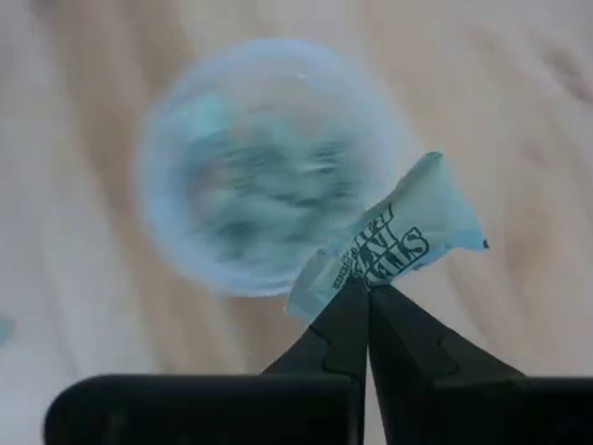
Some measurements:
<question>What is the Euclidean distance between the spot at <308, 195> and the spot at <57, 40>, in cm?</question>
<answer>19.8</answer>
<question>From the viewpoint of this shot, is the spot at <572, 47> under 31 centimetres away? True or false?</question>
<answer>true</answer>
<question>In this picture, how far from the camera is the spot at <245, 362>, in cm?</question>
<answer>20.5</answer>
<question>Looking at this photo, is the spot at <57, 40> farther from the camera than the spot at <404, 226>? True or false?</question>
<answer>true</answer>
<question>Let me know the depth of the spot at <58, 173>. (in cm)</question>
<answer>24.6</answer>
<question>Camera-to-spot at <216, 218> range, in cm?</question>
<answer>19.5</answer>
<question>please estimate depth for the spot at <308, 195>
(in cm)</question>
<answer>19.2</answer>
